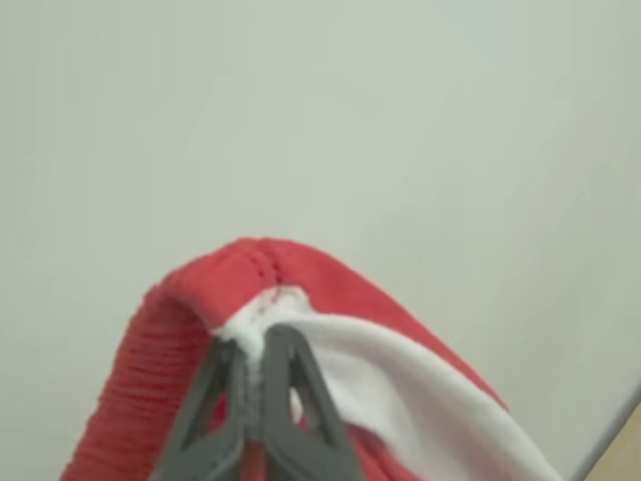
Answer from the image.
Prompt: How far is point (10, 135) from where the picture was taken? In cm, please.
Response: Close to 50.5 centimeters.

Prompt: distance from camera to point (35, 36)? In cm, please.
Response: 49.7 centimeters or so.

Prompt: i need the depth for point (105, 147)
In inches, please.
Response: Depth: 21.4 inches.

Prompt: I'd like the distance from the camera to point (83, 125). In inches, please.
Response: 21.0 inches or so.

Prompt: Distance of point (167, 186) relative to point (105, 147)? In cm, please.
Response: I get 6.2 centimeters.

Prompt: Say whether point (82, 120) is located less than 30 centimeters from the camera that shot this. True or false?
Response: False.

